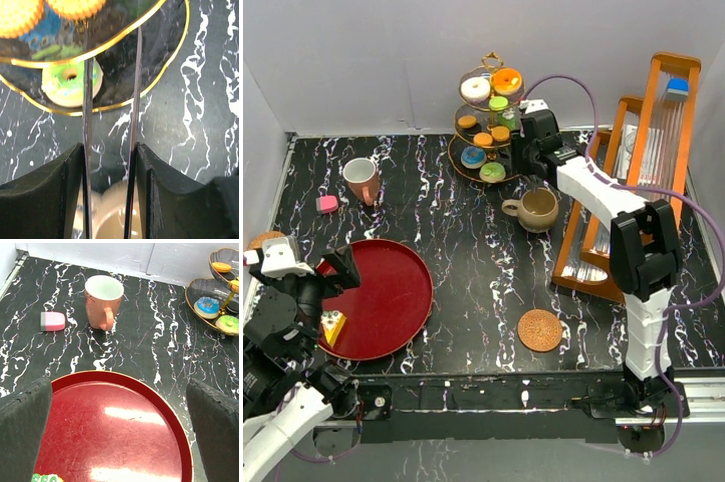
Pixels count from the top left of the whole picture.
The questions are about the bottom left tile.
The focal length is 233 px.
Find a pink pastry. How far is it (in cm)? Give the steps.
Position in the image: (52, 321)
Edge pixels: (40, 321), (65, 321)
Apparent span = 65 - 40 = 25 px
Actual span ≈ 5.3 cm
Depth = focal length × actual span / apparent span = 233 × 5.3 / 25 = 49.4 cm
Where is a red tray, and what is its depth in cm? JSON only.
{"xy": [167, 412], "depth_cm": 43.2}
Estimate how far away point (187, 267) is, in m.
0.697
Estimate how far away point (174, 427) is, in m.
0.421
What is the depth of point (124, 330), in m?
0.563
